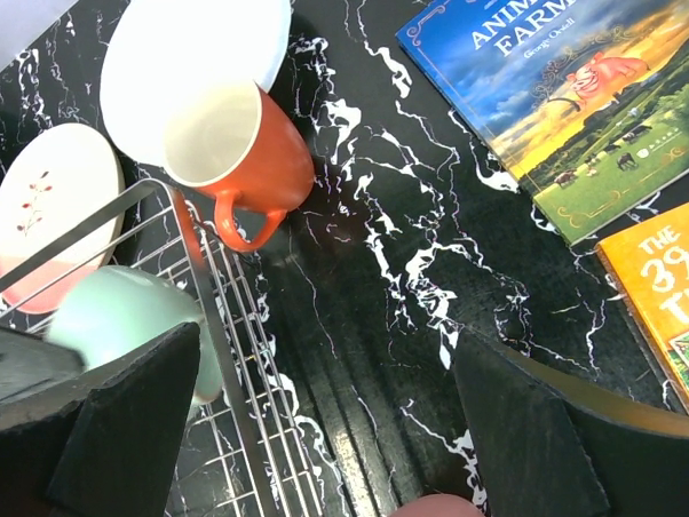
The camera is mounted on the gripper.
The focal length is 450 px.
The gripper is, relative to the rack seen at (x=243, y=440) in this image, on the right.
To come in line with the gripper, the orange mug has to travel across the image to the right.
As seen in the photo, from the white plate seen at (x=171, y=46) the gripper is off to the right.
